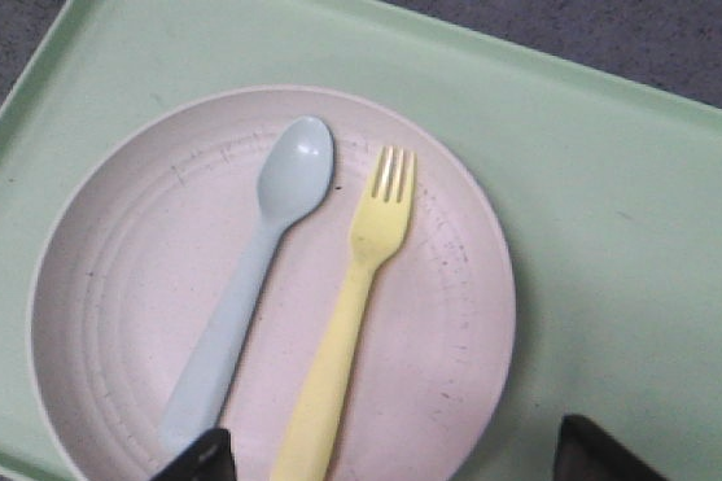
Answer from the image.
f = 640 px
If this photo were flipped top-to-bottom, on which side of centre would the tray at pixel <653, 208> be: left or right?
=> right
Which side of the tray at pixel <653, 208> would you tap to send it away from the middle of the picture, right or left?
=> left
